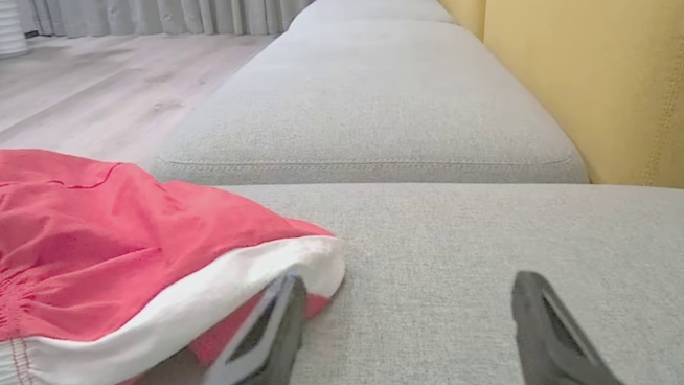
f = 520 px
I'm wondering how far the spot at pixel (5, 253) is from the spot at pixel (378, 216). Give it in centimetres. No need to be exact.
22
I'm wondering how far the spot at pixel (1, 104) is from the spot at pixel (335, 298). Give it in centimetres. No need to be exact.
239
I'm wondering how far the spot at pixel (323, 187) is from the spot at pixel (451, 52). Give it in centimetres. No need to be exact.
71
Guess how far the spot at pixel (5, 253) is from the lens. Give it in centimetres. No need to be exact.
25
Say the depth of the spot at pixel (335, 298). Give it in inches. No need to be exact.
11
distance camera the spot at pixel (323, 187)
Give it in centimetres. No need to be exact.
45
